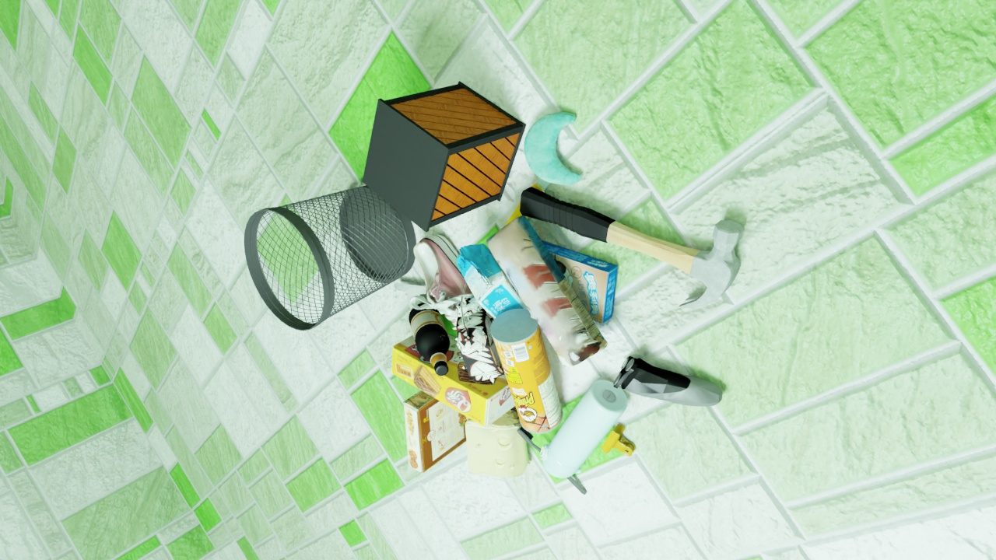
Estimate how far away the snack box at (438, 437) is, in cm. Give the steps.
Edge pixels: (421, 392), (421, 472)
Real span parallel to the image plane ≈ 15.1 cm
Apparent span = 472 - 392 = 80 px
Focal length ≈ 710 px
Depth = focal length × real span / apparent span = 710 × 15.1 / 80 = 134.0 cm
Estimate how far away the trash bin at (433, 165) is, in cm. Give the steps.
Edge pixels: (366, 157), (515, 156)
Real span parallel to the image plane ≈ 22.3 cm
Apparent span = √((515 - 366)² + (157 - 156)²) = 149 px
Depth = focal length × real span / apparent span = 710 × 22.3 / 149 = 106.3 cm
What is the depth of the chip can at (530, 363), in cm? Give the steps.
Edge pixels: (508, 310), (548, 431)
Real span parallel to the image plane ≈ 20.5 cm
Apparent span = √((548 - 508)² + (431 - 310)²) = 127 px
Depth = focal length × real span / apparent span = 710 × 20.5 / 127 = 114.6 cm
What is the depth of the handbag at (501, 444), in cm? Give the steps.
Edge pixels: (508, 411), (508, 477)
Real span parallel to the image plane ≈ 12.1 cm
Apparent span = 477 - 411 = 66 px
Depth = focal length × real span / apparent span = 710 × 12.1 / 66 = 130.2 cm
